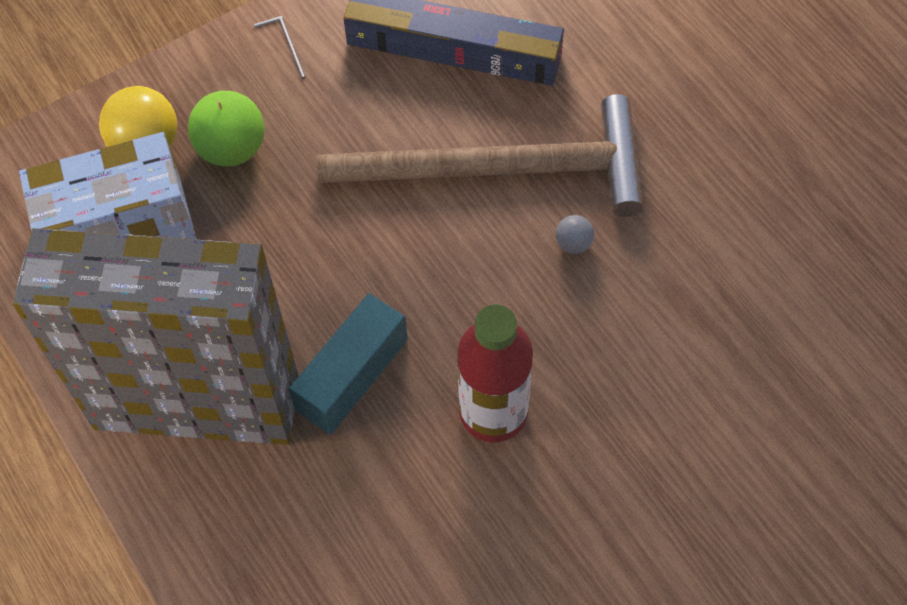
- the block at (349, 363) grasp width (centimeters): 5.0
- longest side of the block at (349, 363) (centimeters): 11.1
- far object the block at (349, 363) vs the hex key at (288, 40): hex key
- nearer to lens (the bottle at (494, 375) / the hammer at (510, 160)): bottle
